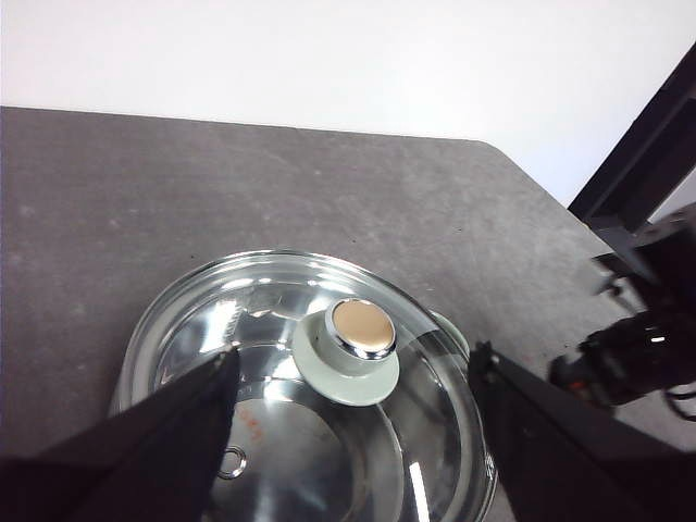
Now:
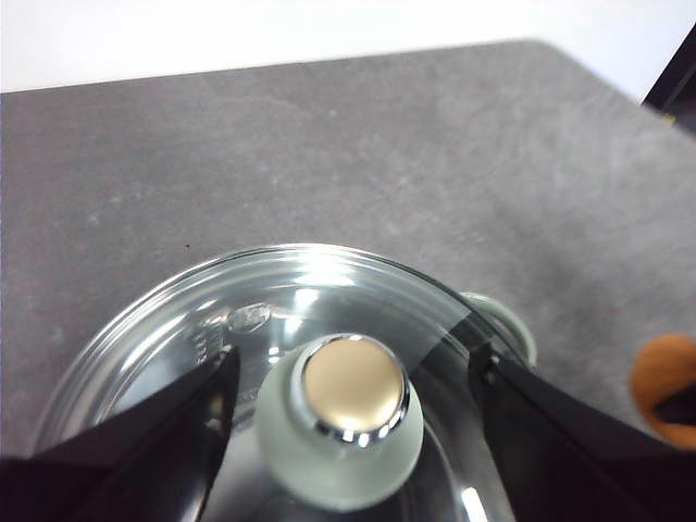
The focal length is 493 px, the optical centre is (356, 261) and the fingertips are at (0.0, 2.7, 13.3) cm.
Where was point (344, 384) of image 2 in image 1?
[357, 326]
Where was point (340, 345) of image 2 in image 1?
[356, 304]
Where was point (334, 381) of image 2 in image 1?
[351, 323]
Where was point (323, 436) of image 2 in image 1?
[343, 352]
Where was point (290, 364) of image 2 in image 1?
[315, 318]
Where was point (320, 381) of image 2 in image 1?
[343, 322]
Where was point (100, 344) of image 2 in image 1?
[154, 308]
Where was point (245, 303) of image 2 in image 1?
[264, 291]
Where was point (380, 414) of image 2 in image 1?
[377, 346]
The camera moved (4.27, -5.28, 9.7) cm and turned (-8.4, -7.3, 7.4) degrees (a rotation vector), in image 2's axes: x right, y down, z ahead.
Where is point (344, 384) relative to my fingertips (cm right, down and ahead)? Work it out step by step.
Same point in image 1: (357, 326)
Lens distortion: small
With the camera's turn undone = (357, 326) rotated by (8.4, 7.3, -7.4) degrees = (424, 249)
Disparity in y = 249 - 384 = -135 px
Pixels from centre = 249 - 261 = -12 px
Depth = (focal length * move down - pixels from centre * move ahead) / disparity = (493 * (-5.28) - (-12) * 9.7) / (-135) = (-2603.04 - (-116.4)) / (-135) = -2486.64 / (-135) = 18.4 cm
Right of the camera = (x - centre x) * depth / focal length = (344 - 356) * 18.4 / 493 = -0.4 cm
Down from the camera = (y - centre y) * depth / focal length = (384 - 261) * 18.4 / 493 = 4.6 cm
From the fingertips = (right, down, depth) - fingertips = (-0.4, 4.6, 18.4) - (0.0, 2.7, 13.3) = (-0.4, 1.9, 5.1) cm
Between the fingers? no
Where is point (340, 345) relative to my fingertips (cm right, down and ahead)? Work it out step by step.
Same point in image 1: (356, 304)
Lens distortion: small
With the camera's turn undone = (356, 304) rotated by (8.4, 7.3, -7.4) degrees = (420, 227)
Disparity in y = 227 - 345 = -118 px
Pixels from centre = 227 - 261 = -34 px
Depth = (focal length * move down - pixels from centre * move ahead) / disparity = (493 * (-5.28) - (-34) * 9.7) / (-118) = (-2603.04 - (-329.8)) / (-118) = -2273.24 / (-118) = 19.3 cm
Right of the camera = (x - centre x) * depth / focal length = (340 - 356) * 19.3 / 493 = -0.6 cm
Down from the camera = (y - centre y) * depth / focal length = (345 - 261) * 19.3 / 493 = 3.3 cm
From the fingertips = (right, down, depth) - fingertips = (-0.6, 3.3, 19.3) - (0.0, 2.7, 13.3) = (-0.6, 0.6, 6.0) cm
Between the fingers? no
